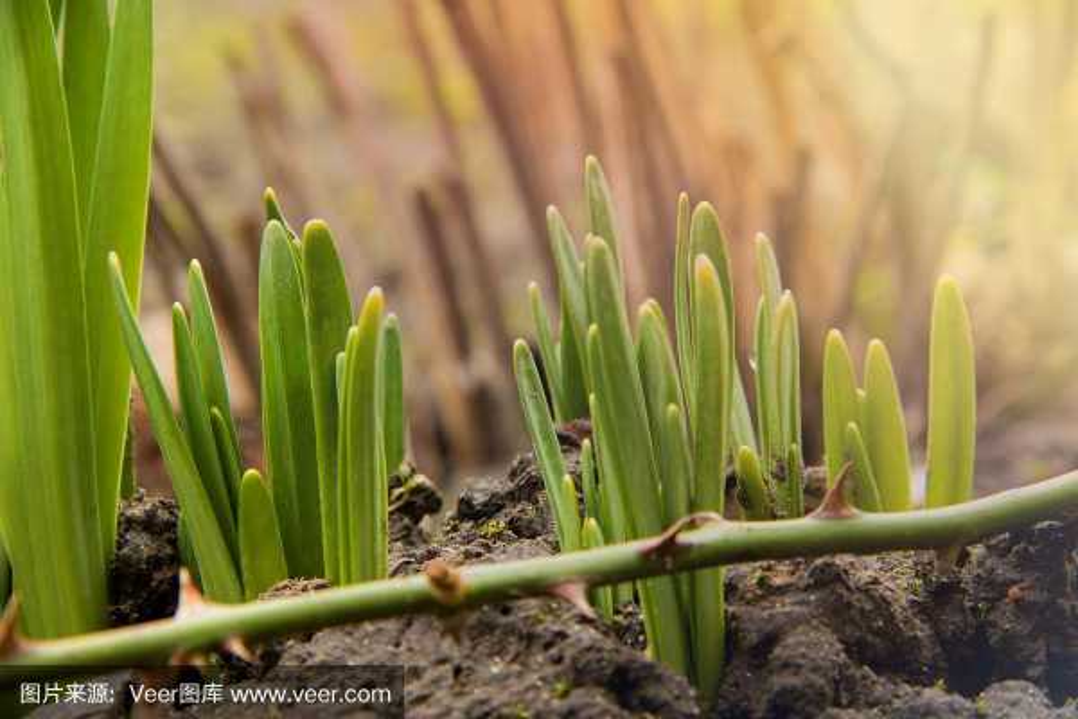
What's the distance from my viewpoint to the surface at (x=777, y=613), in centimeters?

40.0 centimeters

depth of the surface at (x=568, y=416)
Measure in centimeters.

50.0 centimeters

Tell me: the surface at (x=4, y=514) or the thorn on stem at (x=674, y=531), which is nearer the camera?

the thorn on stem at (x=674, y=531)

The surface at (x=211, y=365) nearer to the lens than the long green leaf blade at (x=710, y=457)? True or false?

false

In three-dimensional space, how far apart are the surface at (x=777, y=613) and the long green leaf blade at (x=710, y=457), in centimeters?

4.0 centimeters

